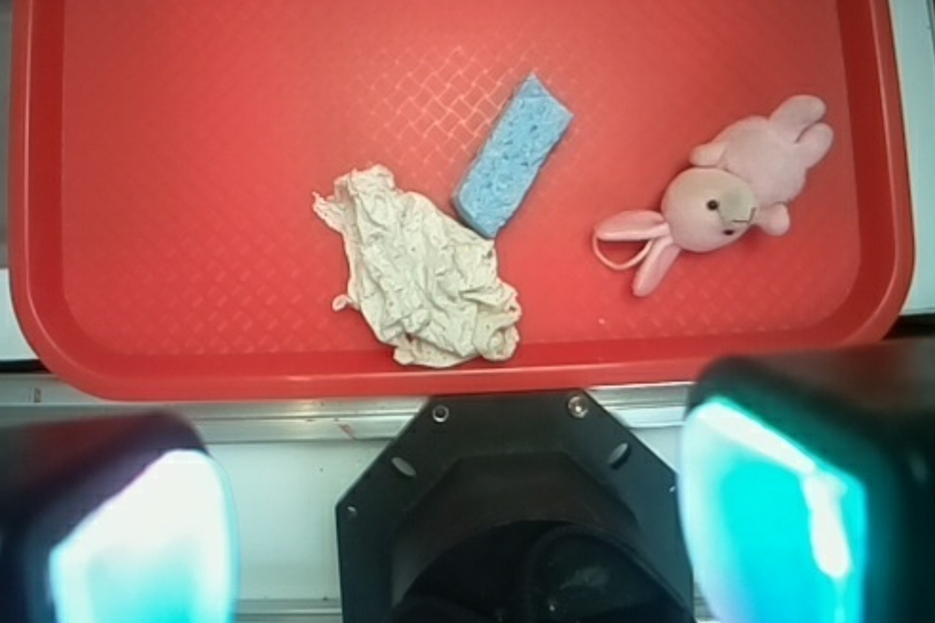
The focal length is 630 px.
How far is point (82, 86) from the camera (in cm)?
29.4
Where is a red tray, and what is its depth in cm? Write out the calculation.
Pixel: (227, 48)
Opposite edges: (14, 82), (896, 82)
Apparent size = 896 - 14 = 882 px
Physical size ≈ 41.4 cm
Depth = focal length * physical size / apparent size = 630 * 41.4 / 882 = 29.6 cm
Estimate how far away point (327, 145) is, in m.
0.293
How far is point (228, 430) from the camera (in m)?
0.286
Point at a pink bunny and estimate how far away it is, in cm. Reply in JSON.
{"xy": [730, 198], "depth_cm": 26.4}
